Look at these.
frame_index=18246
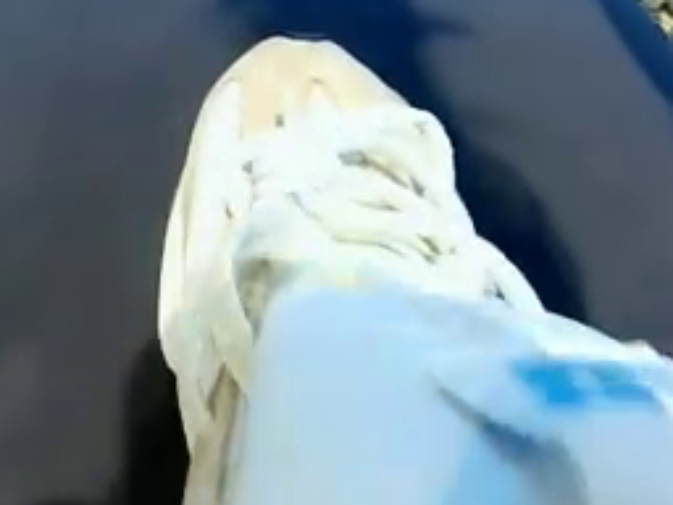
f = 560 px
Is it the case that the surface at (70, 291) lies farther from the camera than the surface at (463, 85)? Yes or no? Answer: No
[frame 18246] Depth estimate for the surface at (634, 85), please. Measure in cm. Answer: About 30.8 centimetres
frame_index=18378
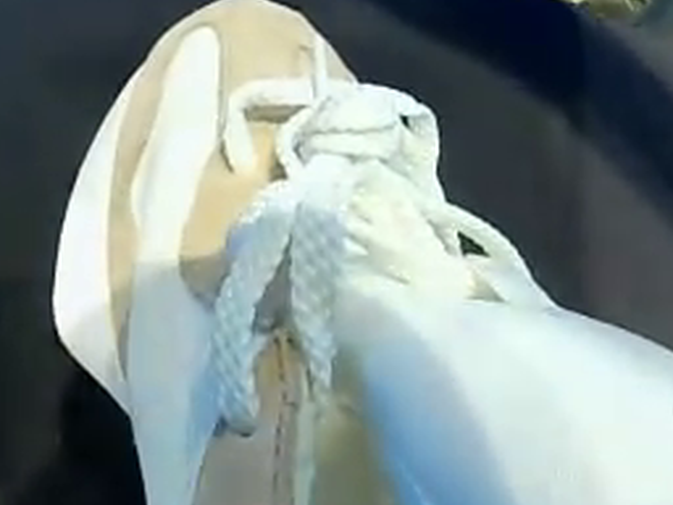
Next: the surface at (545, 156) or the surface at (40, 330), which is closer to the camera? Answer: The surface at (40, 330)
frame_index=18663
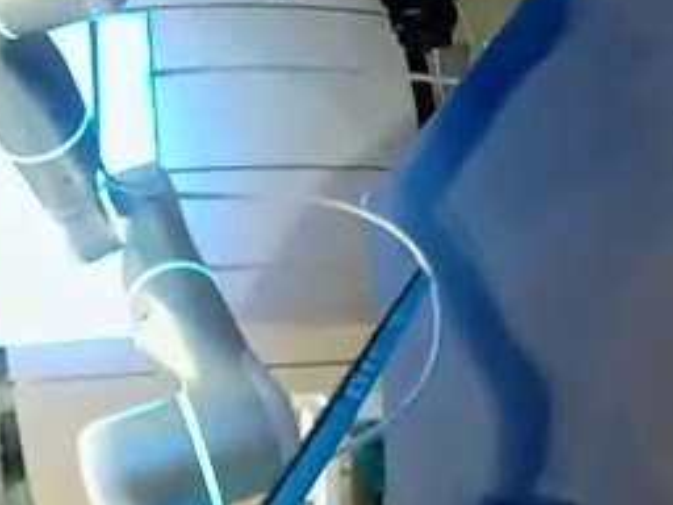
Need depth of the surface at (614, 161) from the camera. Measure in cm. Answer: About 42.2 centimetres
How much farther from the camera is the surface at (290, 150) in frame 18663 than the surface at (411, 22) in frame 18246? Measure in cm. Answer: 199.2 centimetres
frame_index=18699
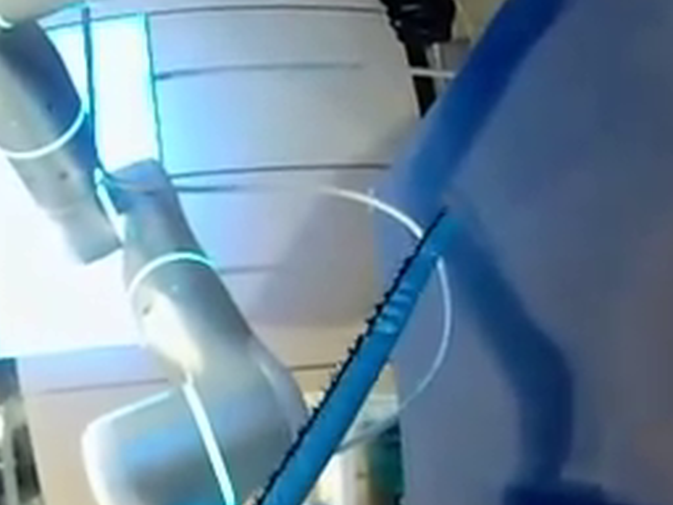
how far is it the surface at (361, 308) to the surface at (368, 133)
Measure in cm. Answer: About 74.9 centimetres
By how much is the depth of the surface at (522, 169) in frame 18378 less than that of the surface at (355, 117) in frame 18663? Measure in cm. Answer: 207.4 centimetres
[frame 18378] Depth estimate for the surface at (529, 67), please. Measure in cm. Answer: About 29.8 centimetres
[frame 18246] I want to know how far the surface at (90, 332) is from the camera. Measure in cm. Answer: About 18.7 centimetres
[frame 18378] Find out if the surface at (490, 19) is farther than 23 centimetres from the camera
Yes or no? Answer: Yes
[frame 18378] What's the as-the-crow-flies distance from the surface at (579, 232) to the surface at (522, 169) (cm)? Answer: About 4.2 centimetres
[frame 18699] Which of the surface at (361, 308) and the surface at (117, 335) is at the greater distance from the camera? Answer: The surface at (361, 308)
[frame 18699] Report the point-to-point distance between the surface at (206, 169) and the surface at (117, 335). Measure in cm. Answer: About 82.0 centimetres
